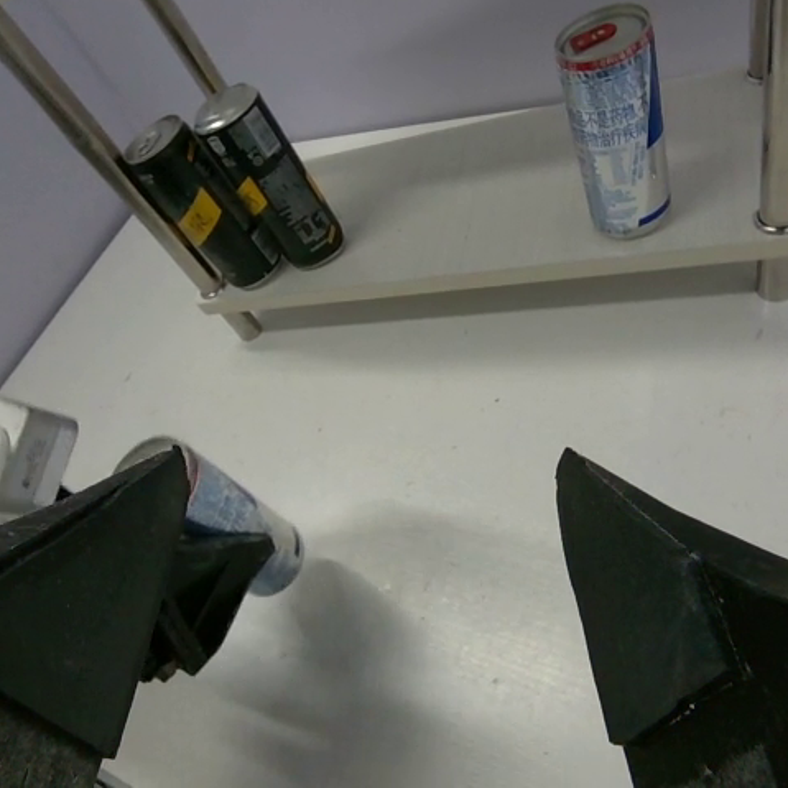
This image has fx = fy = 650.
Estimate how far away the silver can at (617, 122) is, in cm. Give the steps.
Actual span ≈ 5.2 cm
Opposite edges: (571, 130), (661, 115)
Apparent span = sqrt((661 - 571)^2 + (130 - 115)^2) = 91 px
Distance = focal length * actual span / apparent span = 650 * 5.2 / 91 = 37.1 cm
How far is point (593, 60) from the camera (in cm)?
34.6
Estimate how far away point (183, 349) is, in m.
0.684
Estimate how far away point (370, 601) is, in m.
0.429
